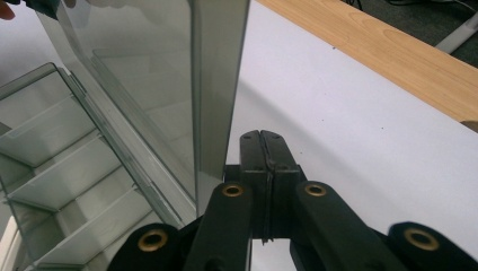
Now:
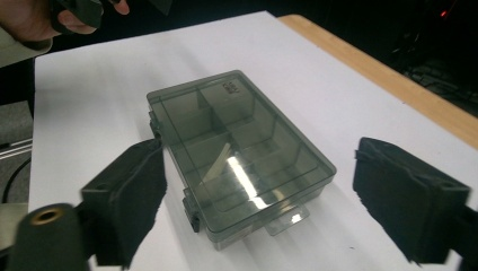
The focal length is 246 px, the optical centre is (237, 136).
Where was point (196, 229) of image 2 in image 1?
out of view
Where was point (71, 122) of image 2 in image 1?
out of view
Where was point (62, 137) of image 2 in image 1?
out of view
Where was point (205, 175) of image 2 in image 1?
out of view
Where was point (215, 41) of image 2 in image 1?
out of view
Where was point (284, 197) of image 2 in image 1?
out of view
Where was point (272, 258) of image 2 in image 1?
out of view
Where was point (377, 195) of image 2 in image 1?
on the gripper
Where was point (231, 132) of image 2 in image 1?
[12, 196]
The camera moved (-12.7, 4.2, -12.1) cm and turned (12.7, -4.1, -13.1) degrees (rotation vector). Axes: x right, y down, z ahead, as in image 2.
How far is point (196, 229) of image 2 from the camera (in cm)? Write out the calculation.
Match in image 1: out of view, so can't triangulate
Estimated depth ≈ 22.7 cm
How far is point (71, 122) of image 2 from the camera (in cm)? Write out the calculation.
Match in image 1: out of view, so can't triangulate
Estimated depth ≈ 33.3 cm
